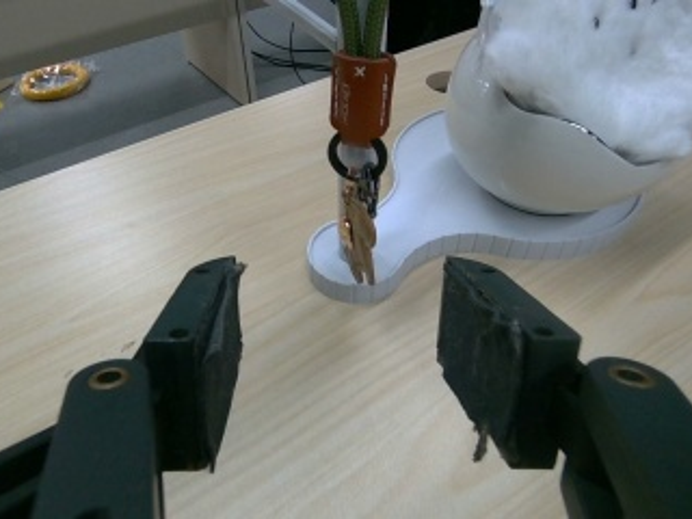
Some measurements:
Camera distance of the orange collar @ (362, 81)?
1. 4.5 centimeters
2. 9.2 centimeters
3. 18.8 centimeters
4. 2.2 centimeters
3

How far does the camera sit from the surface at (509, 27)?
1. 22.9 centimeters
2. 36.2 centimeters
1

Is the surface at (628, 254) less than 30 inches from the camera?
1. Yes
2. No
1

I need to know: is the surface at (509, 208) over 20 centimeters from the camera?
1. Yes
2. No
1

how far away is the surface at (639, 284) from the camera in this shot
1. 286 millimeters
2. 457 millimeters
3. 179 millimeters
1

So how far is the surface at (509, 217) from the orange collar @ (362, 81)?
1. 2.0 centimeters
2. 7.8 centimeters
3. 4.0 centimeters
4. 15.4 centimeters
4

